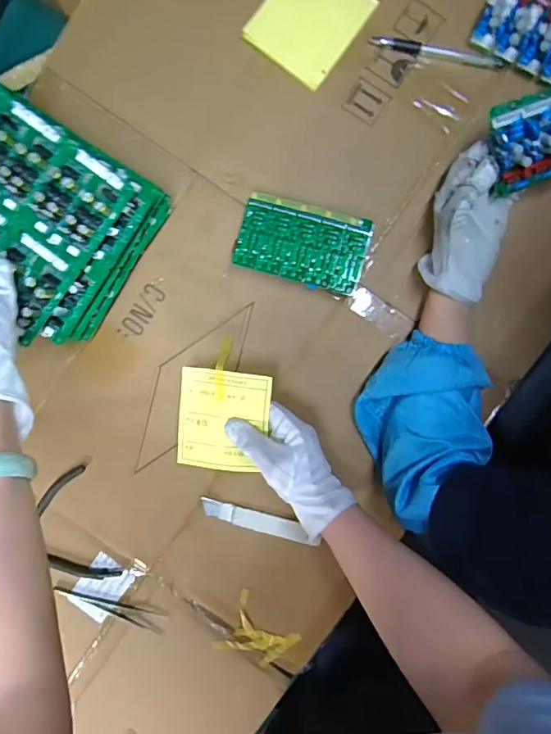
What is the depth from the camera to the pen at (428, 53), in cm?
48.6
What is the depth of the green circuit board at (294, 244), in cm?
50.0
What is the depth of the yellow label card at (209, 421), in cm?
49.4
